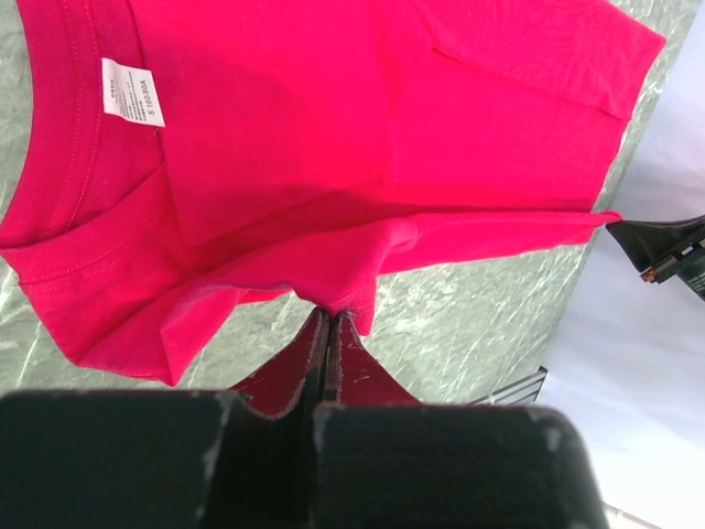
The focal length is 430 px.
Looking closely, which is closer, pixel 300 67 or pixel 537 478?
pixel 537 478

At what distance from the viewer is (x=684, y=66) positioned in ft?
1.958

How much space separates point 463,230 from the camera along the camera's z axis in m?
0.428

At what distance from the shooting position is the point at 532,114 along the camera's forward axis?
43.3 cm

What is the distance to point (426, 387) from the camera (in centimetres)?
54.1

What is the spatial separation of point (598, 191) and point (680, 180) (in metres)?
0.127

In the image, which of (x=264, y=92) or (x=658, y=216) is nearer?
(x=264, y=92)

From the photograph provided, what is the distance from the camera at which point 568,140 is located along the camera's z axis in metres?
0.501

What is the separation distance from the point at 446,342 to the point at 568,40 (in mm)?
344

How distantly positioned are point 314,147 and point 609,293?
0.622 meters

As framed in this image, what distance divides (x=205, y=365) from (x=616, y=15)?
1.752 ft

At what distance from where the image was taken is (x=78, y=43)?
19.2cm

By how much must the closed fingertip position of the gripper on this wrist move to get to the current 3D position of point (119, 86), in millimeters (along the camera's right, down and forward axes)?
(-102, -102, 49)

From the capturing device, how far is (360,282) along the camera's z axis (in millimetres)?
146

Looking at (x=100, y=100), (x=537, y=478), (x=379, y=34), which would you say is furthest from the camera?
(x=379, y=34)

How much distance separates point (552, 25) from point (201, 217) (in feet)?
1.183

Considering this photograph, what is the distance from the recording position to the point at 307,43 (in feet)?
0.835

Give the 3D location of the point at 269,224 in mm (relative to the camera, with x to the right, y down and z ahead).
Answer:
(-56, -29, 294)

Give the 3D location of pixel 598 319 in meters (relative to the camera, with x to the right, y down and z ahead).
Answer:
(0.417, 0.087, 0.719)

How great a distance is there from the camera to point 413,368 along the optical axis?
1.651 ft

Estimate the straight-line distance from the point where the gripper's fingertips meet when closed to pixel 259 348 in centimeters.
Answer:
21.0

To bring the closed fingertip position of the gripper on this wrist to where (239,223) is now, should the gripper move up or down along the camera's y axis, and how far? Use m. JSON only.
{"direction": "up", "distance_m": 0.046}

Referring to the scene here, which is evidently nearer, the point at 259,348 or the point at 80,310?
the point at 80,310

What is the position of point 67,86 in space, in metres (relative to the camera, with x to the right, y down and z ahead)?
(-0.131, -0.084, 0.197)

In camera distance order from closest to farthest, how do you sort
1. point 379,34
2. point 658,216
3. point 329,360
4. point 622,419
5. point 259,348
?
point 329,360 < point 379,34 < point 259,348 < point 658,216 < point 622,419

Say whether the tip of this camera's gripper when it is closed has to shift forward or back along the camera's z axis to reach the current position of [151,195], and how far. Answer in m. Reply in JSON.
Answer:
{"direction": "forward", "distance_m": 0.089}

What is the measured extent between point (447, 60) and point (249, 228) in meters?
0.202
